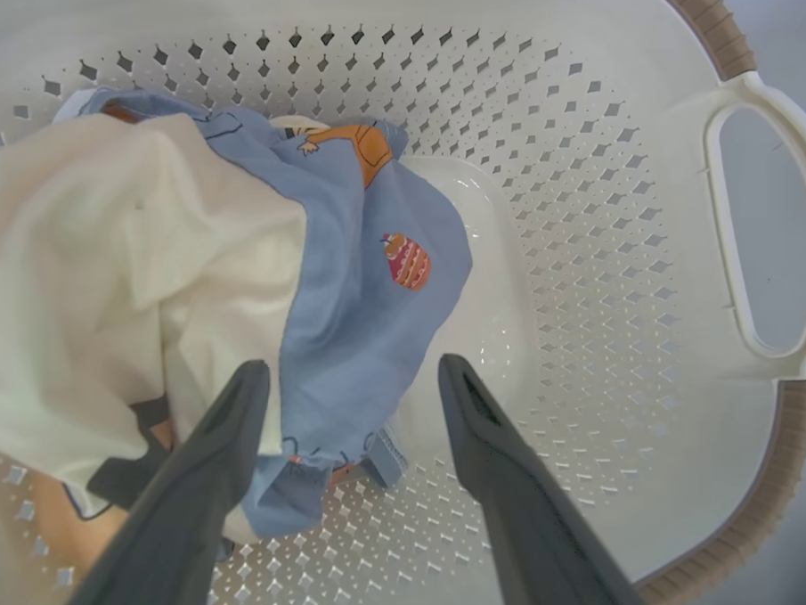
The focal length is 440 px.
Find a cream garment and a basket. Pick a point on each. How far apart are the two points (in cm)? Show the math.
Cream garment: pixel (112, 250), depth ≈ 10.3 cm
Basket: pixel (564, 87), depth ≈ 19.7 cm
Gap across the image ≈ 17.1 cm
Depth gap = 19.7 - 10.3 = 9.4 cm
Distance = √(gap across the image² + depth gap²) = √(17.1² + 9.4²) = 19.5 cm
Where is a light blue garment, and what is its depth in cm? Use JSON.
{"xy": [365, 322], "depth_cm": 13.5}
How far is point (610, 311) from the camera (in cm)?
21.6
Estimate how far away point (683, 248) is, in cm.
17.9
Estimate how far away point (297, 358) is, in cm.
12.8
